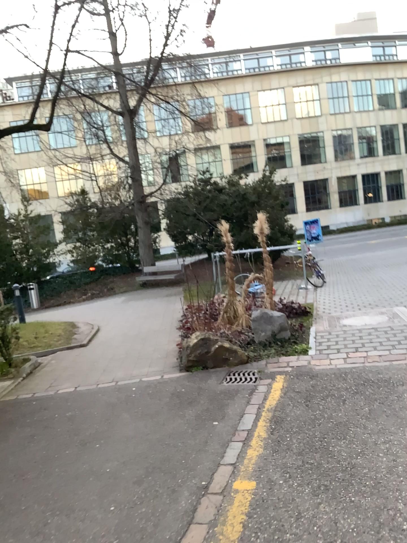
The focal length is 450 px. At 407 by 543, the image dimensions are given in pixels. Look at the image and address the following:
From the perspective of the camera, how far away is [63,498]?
283cm

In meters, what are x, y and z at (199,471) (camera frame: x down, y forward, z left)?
(1.35, 2.98, 0.02)

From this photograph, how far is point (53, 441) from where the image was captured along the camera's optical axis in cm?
372

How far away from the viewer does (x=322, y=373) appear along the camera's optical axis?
458cm

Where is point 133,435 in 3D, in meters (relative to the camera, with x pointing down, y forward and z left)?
(1.37, 3.66, 0.56)

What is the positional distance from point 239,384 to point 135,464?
67.8 inches

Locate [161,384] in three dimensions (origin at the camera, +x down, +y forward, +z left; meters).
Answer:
(1.29, 4.95, 0.45)

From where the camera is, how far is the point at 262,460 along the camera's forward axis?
3.00 metres

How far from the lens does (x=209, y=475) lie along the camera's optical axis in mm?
2916

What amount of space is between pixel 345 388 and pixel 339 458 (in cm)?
126

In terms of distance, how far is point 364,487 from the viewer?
2525 mm

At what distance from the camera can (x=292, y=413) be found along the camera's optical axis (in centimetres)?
369

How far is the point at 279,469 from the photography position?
2855mm

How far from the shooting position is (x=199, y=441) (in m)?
3.42
